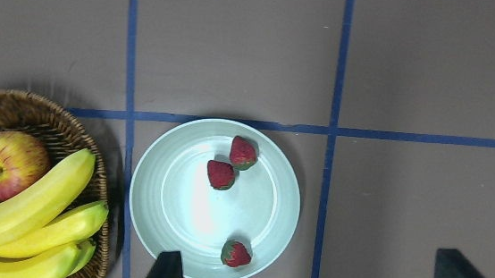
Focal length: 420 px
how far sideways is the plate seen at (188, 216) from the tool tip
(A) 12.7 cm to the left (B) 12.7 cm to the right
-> A
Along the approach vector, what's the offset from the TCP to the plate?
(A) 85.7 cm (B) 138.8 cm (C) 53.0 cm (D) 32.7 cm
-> D
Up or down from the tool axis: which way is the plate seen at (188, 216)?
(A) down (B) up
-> A
